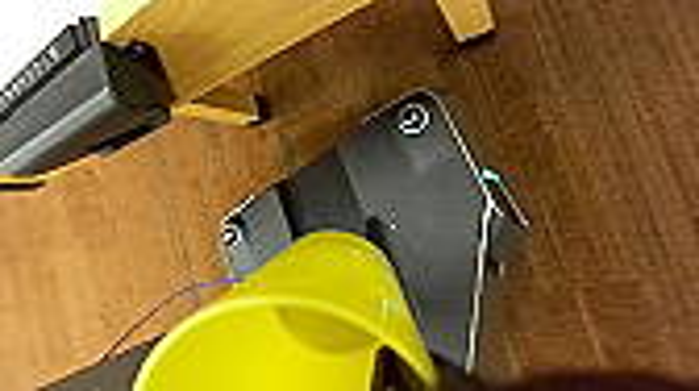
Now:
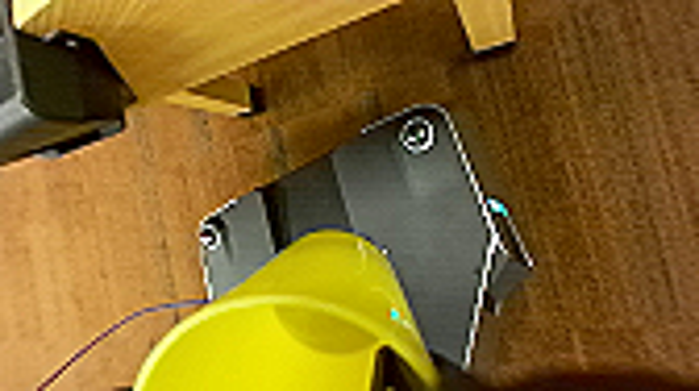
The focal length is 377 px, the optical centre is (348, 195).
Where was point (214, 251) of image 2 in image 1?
[236, 247]
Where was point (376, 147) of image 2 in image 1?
[377, 135]
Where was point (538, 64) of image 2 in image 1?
[519, 48]
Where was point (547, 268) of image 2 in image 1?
[546, 235]
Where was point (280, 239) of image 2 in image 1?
[296, 227]
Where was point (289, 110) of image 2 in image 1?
[293, 114]
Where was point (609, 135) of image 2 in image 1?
[589, 105]
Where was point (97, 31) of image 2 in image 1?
[158, 38]
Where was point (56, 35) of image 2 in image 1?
[129, 43]
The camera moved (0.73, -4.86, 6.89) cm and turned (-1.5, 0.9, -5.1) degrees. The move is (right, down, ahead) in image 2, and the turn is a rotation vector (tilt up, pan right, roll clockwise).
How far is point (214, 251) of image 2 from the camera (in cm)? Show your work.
Match in image 1: (236, 247)
Lens distortion: small
Corrected for the turn = (236, 247) rotated by (1.5, -0.9, 5.1) degrees = (226, 227)
Parallax in y = 227 - 251 = -24 px
Pixels from centre = 227 - 195 = 32 px
Depth = (focal length * move down - pixels from centre * move ahead) / parallax = (377 * (-4.86) - 32 * 6.89) / (-24) = (-1832.22 - 220.48) / (-24) = -2052.7 / (-24) = 85.5 cm
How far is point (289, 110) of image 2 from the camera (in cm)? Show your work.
Match in image 1: (293, 114)
Lens distortion: small
Corrected for the turn = (293, 114) rotated by (1.5, -0.9, 5.1) degrees = (295, 99)
Parallax in y = 99 - 110 = -11 px
Pixels from centre = 99 - 195 = -96 px
Depth = (focal length * move down - pixels from centre * move ahead) / parallax = (377 * (-4.86) - (-96) * 6.89) / (-11) = (-1832.22 - (-661.44)) / (-11) = -1170.78 / (-11) = 106.4 cm
